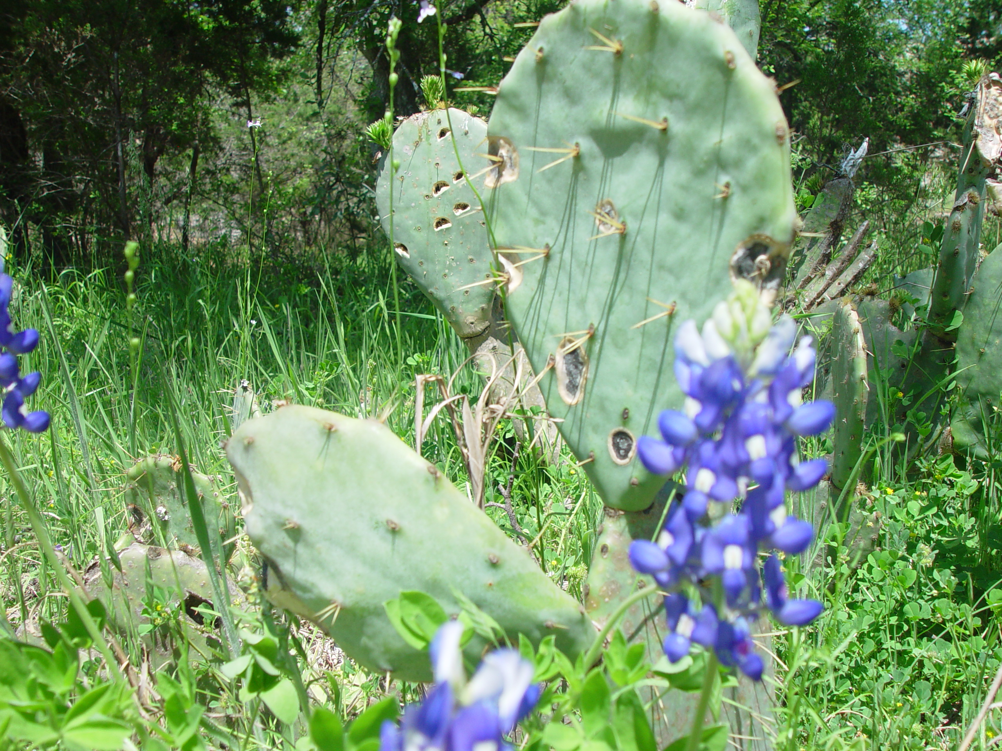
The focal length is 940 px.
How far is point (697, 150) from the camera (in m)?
0.389
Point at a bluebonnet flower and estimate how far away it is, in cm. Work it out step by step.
Location: (732, 477)
Endpoints: (719, 660), (750, 284)
Size in pixels = √((750 - 719)² + (660 - 284)²) = 377 px
True size ≈ 10.7 cm
Depth = focal length × true size / size in pixels = 940 × 10.7 / 377 = 26.7 cm
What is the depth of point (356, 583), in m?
0.370
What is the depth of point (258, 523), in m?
0.378
